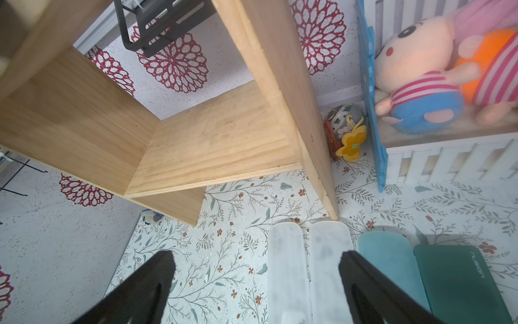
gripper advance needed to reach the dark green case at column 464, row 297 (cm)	7.6
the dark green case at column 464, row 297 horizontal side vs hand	right
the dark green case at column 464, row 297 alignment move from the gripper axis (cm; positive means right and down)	27.2, 17.0
